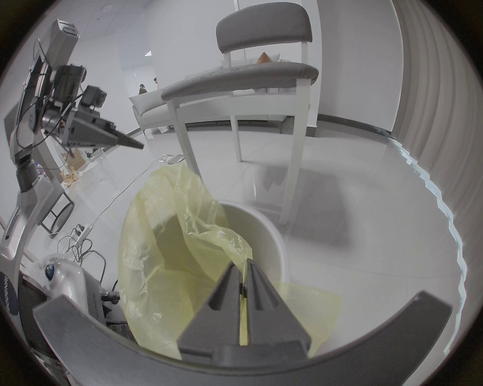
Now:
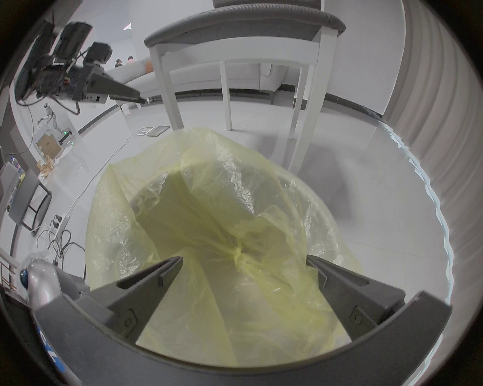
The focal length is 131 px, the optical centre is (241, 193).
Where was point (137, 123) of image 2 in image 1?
[158, 149]
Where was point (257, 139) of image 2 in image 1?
[264, 169]
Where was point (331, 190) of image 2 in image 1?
[330, 218]
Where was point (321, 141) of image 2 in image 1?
[325, 168]
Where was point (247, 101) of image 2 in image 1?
[258, 131]
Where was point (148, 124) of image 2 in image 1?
[168, 152]
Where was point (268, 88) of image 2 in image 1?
[276, 119]
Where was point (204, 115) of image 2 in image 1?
[218, 146]
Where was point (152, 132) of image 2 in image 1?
[171, 160]
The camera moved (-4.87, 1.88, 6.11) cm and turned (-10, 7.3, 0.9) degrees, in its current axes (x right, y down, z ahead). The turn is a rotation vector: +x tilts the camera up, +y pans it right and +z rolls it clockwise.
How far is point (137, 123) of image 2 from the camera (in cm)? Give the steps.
Same point in image 1: (158, 149)
Lens distortion: too large to triangulate
Estimated depth ≈ 95.0 cm
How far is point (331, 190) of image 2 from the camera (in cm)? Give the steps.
Same point in image 1: (330, 218)
Lens distortion: too large to triangulate
Estimated depth ≈ 41.7 cm
